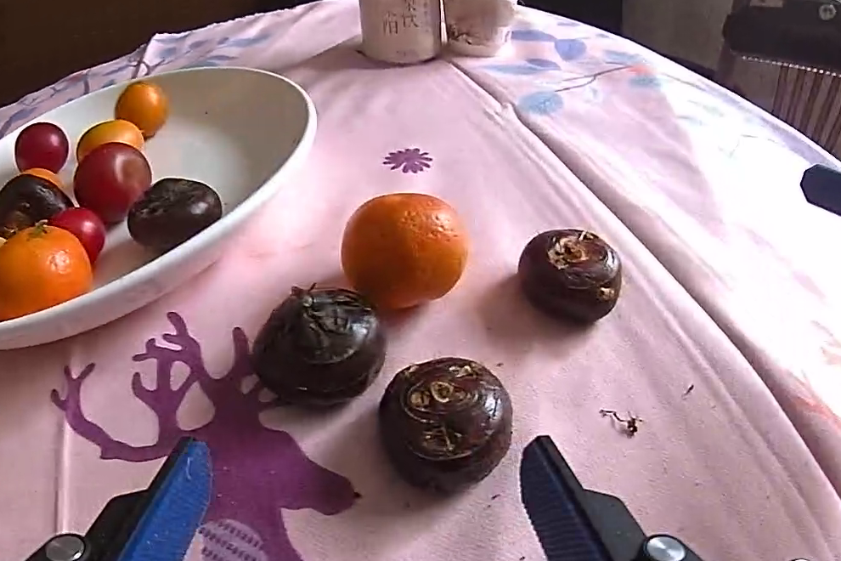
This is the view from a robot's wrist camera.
**need width of the dark brown fruit at 444,411
(Unit: metres) Reply in plain English.**
The true width of the dark brown fruit at 444,411 is 0.038 m.

**Which is farther from the spot the photo was taken from, the white plate or the dark brown fruit at 444,411? Reply in plain English.**
Of the white plate and the dark brown fruit at 444,411, the one with the larger depth is the white plate.

**If you measured straight from the white plate at 236,131 to the dark brown fruit at 444,411 with a ruler, what would you get in metres? Reply in plain English.**
The white plate at 236,131 and the dark brown fruit at 444,411 are 0.235 m apart.

